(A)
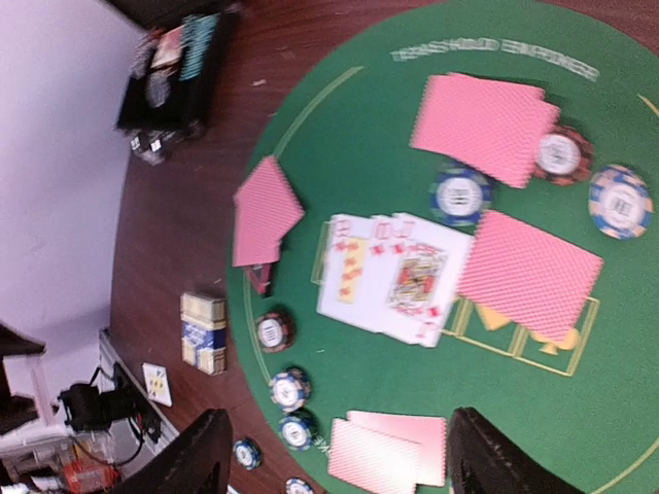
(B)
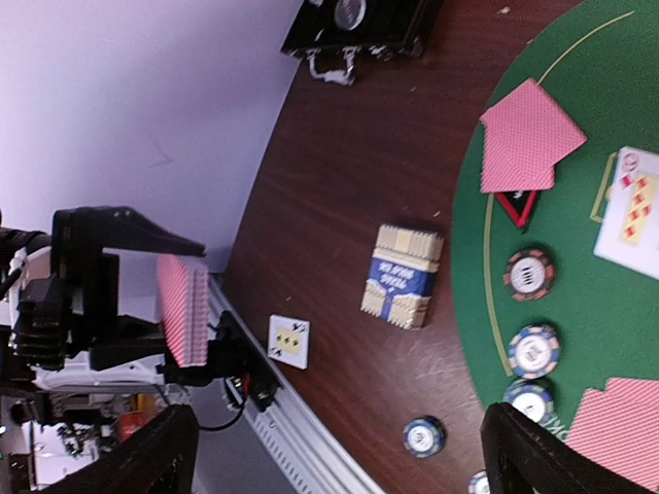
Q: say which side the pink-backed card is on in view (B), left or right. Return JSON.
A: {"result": "right"}
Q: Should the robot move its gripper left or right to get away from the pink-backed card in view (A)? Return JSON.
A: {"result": "left"}
